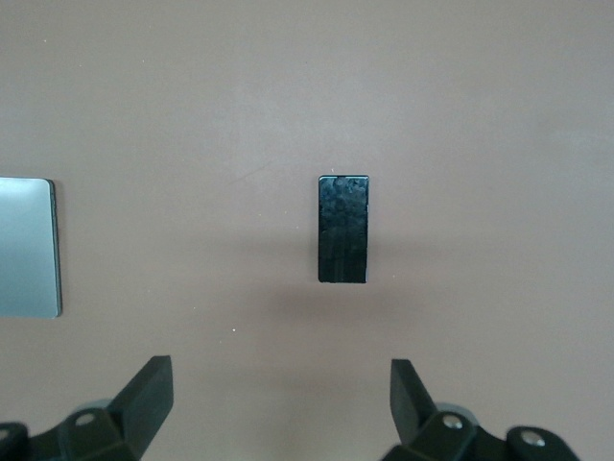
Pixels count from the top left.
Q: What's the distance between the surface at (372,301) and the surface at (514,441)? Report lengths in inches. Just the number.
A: 18.4
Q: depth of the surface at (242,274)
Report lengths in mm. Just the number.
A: 556
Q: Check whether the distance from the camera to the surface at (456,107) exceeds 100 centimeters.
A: No.
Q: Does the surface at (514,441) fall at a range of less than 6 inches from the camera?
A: Yes.
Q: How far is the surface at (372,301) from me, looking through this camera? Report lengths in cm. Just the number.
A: 56.0
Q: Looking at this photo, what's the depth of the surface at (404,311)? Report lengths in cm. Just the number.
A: 56.1
